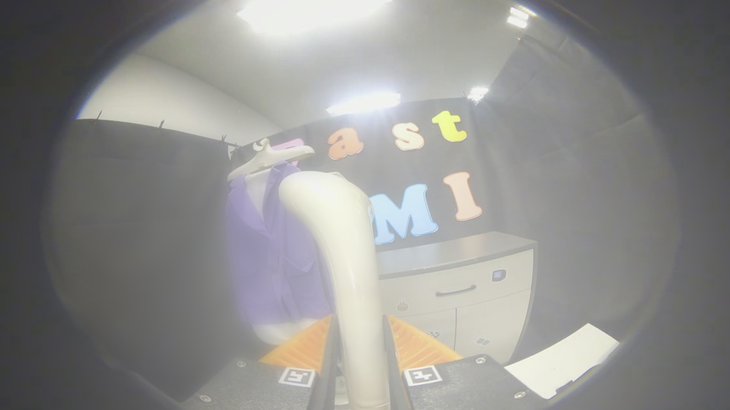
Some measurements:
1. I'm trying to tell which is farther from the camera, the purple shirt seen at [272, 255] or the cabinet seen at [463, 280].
the purple shirt
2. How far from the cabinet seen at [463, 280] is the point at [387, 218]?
about 677 millimetres
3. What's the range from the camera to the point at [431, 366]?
about 59 millimetres
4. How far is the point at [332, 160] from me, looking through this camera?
about 1281 millimetres
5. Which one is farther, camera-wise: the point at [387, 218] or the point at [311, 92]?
the point at [311, 92]
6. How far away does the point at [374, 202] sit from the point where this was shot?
about 1156 millimetres
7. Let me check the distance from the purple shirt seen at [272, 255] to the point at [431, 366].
about 601 millimetres
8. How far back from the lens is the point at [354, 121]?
about 1310 millimetres
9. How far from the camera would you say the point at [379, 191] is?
about 1161 millimetres
